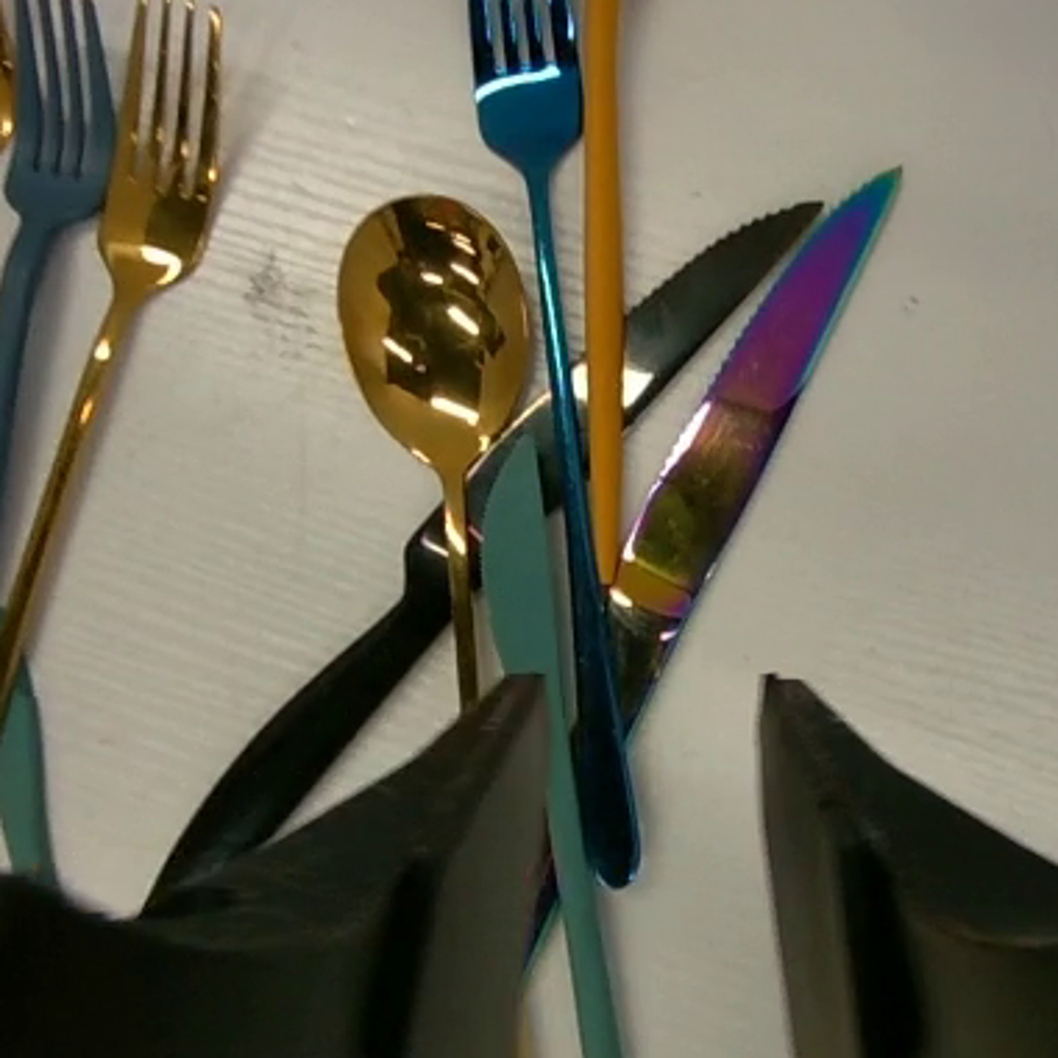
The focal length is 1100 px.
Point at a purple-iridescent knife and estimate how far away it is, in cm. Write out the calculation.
Pixel: (703, 488)
Edge pixels: (615, 659), (853, 195)
Size in pixels = √((853 - 615)² + (659 - 195)²) = 521 px
True size ≈ 11.4 cm
Depth = focal length · true size / size in pixels = 1100 · 11.4 / 521 = 24.1 cm
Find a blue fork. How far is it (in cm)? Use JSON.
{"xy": [65, 126], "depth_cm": 24.0}
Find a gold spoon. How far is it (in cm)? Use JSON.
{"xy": [430, 293], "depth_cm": 22.1}
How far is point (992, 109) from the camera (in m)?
0.242
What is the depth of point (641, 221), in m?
0.242
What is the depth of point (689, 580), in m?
0.237
